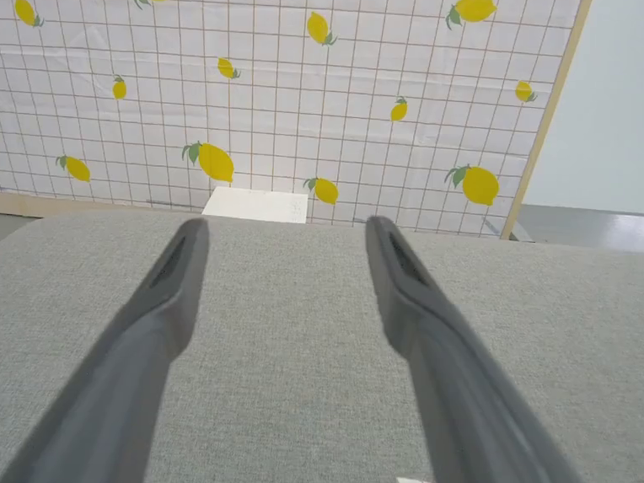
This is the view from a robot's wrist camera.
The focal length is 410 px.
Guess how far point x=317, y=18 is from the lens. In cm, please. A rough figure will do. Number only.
74
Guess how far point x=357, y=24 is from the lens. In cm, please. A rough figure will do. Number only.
75
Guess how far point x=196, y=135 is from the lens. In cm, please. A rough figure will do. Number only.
87
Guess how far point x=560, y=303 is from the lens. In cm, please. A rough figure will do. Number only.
36
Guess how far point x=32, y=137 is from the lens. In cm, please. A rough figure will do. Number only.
87
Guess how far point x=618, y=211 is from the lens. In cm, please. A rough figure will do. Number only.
120
